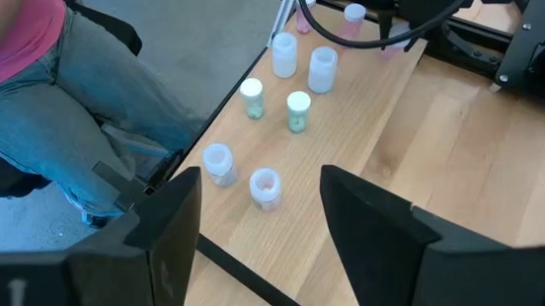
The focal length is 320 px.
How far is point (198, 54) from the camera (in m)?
1.729
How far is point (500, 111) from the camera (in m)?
0.436
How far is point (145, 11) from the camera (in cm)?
197.7
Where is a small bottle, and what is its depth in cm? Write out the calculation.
Pixel: (264, 178)
Edge pixels: (250, 189), (280, 189)
Apparent size = 280 - 250 = 30 px
True size ≈ 3.2 cm
Distance = focal length * true size / apparent size = 320 * 3.2 / 30 = 34.1 cm
